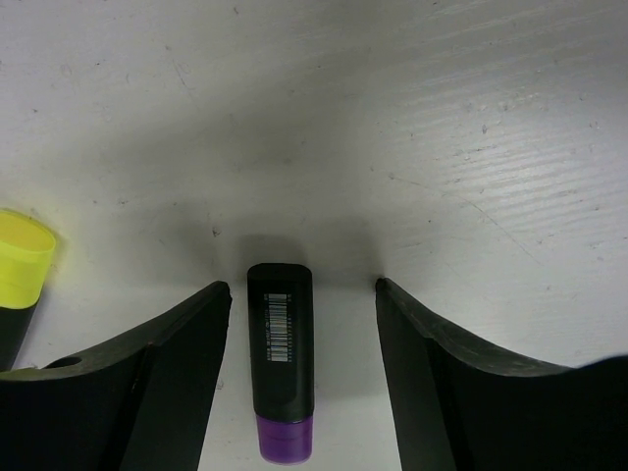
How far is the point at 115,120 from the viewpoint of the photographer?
12.2 centimetres

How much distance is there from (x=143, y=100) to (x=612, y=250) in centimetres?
16.6

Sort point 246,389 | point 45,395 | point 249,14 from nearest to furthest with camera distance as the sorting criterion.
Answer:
1. point 45,395
2. point 249,14
3. point 246,389

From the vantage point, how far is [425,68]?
0.110 m

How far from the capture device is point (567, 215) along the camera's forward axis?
130 millimetres

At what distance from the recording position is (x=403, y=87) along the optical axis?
113 millimetres

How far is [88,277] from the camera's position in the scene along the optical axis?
154 millimetres

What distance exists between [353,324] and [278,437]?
2.35 inches

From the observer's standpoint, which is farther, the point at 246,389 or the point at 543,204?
the point at 246,389

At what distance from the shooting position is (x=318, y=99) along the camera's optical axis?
116 mm

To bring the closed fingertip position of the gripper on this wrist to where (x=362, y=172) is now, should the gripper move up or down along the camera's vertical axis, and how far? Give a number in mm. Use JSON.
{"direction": "up", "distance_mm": 41}

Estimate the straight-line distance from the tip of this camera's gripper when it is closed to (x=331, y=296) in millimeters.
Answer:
12

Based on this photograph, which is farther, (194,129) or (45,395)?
(194,129)

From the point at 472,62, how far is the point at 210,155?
0.274 ft

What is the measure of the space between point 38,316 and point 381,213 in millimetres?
152

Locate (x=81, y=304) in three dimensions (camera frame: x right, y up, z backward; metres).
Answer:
(-0.098, -0.028, -0.162)

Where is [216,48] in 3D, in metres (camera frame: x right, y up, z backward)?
(-0.028, 0.054, -0.110)

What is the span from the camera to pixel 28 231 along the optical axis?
0.451ft

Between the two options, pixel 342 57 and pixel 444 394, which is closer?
pixel 444 394

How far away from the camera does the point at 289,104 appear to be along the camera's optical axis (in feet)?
0.383

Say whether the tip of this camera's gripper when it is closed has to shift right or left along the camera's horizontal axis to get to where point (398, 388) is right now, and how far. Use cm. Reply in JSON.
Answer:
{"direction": "right", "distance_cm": 2.9}

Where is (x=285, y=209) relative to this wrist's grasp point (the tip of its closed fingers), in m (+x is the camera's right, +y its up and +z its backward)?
(-0.005, 0.029, 0.014)

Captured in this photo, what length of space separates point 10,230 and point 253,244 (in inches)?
3.32

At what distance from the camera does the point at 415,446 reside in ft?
0.298

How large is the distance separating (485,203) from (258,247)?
3.17 inches

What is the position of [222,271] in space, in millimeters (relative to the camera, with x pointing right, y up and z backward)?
(-36, -13, -149)

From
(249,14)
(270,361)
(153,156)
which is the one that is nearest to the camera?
(249,14)
